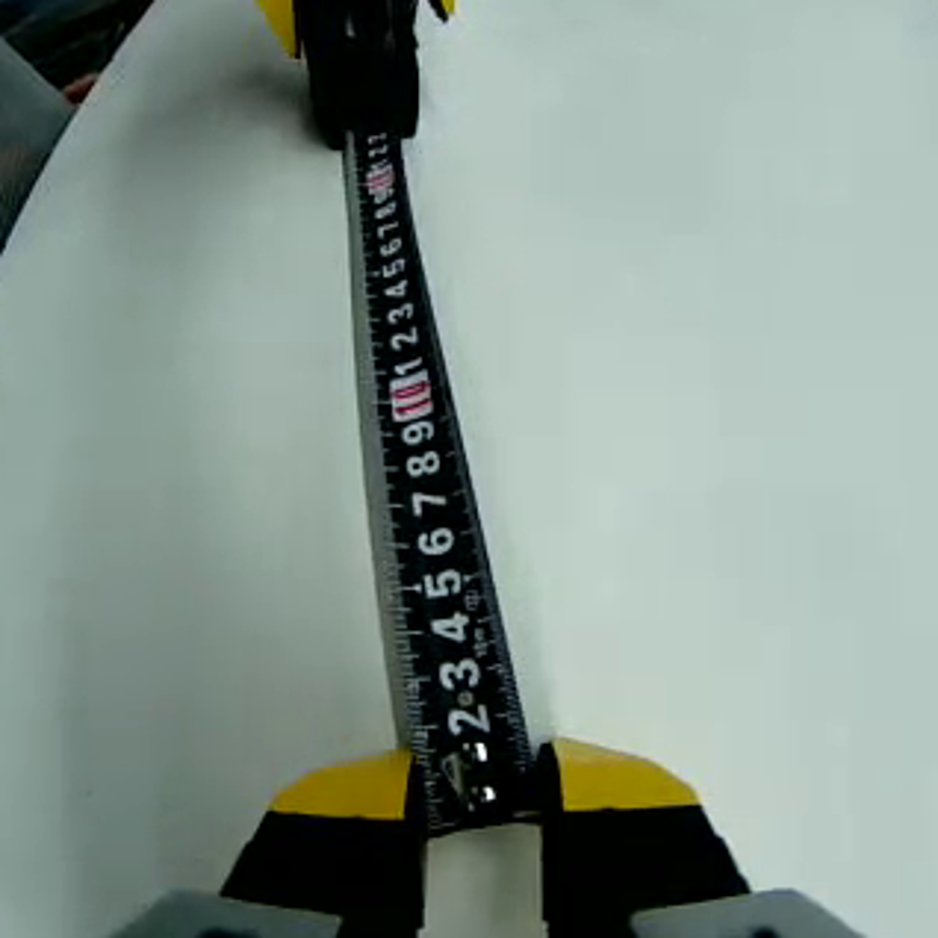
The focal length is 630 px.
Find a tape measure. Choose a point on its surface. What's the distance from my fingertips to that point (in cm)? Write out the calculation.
Where the fingertips would meet: pixel (507, 746), depth: about 12.5 cm
Tape measure: pixel (449, 650), depth: about 12.8 cm
Forward = object depth - fingertip depth = 12.8 - 12.5 = 0.3 cm
Right of the fingertips: about -1.2 cm
Down from the fingertips: about -2.2 cm
Distance = sqrt(forward^2 + right^2 + down^2) = sqrt(0.3^2 + (-1.2)^2 + (-2.2)^2) = 2.5 cm
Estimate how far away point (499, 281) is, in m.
0.19
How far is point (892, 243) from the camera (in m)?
0.21
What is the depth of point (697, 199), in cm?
21.4
